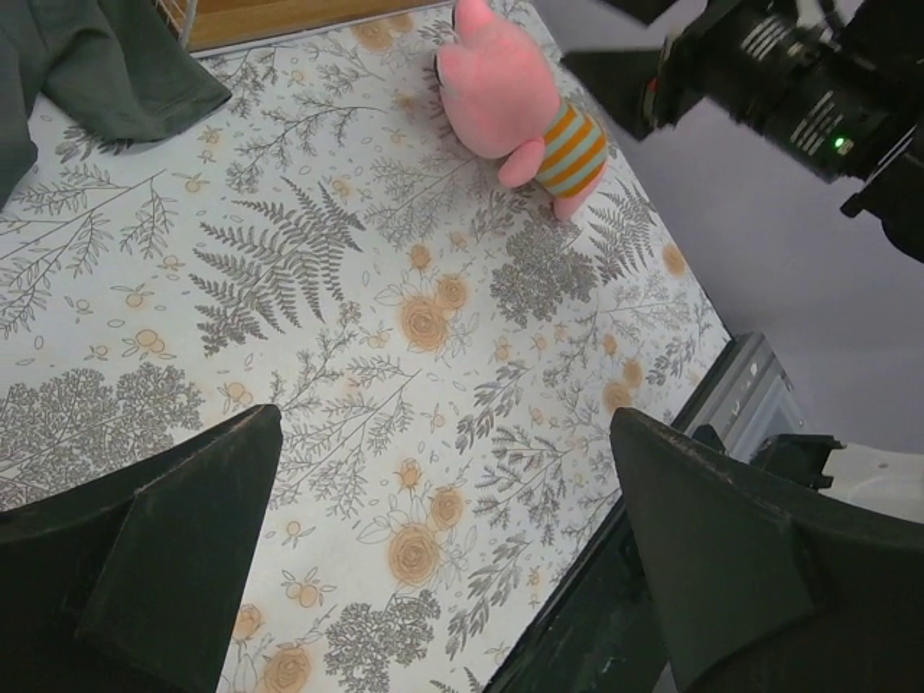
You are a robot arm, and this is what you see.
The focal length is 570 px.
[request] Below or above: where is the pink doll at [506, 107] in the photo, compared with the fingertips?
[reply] above
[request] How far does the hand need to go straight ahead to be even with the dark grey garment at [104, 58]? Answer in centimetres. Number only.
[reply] 25.9
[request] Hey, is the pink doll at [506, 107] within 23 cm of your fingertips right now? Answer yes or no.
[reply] no
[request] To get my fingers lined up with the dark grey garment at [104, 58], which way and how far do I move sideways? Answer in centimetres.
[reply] left: 20.4
